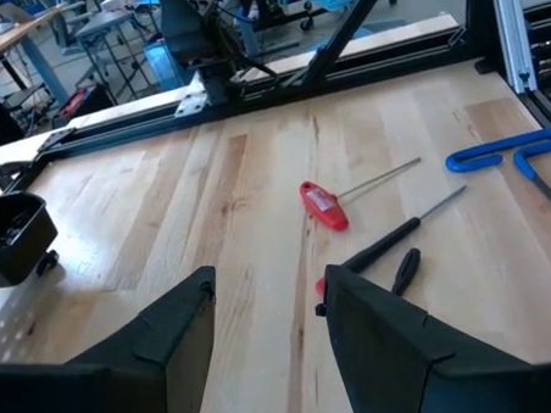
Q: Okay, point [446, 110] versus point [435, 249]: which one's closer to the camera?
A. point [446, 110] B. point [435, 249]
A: B. point [435, 249]
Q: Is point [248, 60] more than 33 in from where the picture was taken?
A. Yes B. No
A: B. No
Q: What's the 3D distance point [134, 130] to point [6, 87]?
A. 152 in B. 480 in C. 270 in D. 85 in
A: A. 152 in
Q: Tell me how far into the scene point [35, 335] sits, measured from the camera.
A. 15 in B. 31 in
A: A. 15 in
